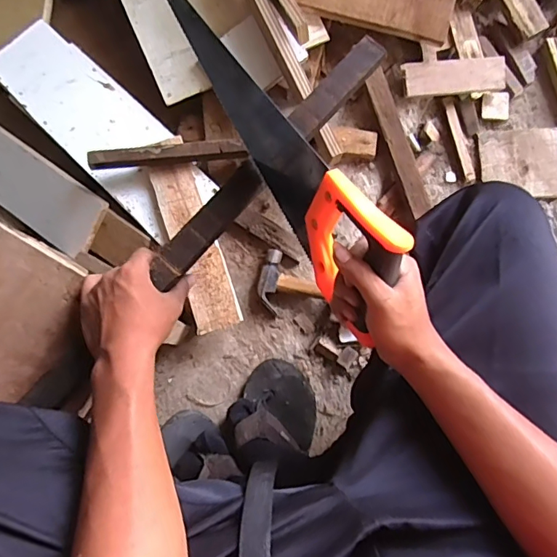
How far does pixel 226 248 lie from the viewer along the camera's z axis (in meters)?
0.742

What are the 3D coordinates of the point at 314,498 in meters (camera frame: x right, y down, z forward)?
(0.030, 0.181, 0.399)

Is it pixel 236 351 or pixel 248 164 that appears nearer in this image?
pixel 248 164

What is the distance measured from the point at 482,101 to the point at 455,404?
1.964ft

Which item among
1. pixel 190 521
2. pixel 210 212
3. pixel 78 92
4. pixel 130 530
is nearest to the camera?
pixel 130 530

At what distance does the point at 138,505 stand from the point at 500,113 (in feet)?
2.552

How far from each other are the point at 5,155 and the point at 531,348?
0.748 m

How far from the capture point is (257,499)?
1.308 feet

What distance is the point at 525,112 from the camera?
78.5 cm

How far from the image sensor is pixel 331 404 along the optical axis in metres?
0.729

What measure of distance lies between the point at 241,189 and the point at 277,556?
335 millimetres

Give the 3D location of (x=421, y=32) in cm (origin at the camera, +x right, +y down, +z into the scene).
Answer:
(21.7, -37.3, 71.3)

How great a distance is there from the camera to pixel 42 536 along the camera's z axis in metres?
0.344

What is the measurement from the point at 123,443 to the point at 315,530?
0.534 feet

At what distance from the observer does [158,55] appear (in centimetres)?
72.3

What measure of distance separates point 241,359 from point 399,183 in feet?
1.201

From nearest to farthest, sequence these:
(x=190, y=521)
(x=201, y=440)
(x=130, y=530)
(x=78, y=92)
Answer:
(x=130, y=530)
(x=190, y=521)
(x=201, y=440)
(x=78, y=92)

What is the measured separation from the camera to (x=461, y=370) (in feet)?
1.310

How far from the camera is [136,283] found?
0.460 meters

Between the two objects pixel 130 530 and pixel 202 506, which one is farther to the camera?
pixel 202 506

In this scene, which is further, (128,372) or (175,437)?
(175,437)

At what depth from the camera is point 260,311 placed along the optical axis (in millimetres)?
724

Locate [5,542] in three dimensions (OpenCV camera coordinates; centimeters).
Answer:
(-18.6, 18.0, 33.6)
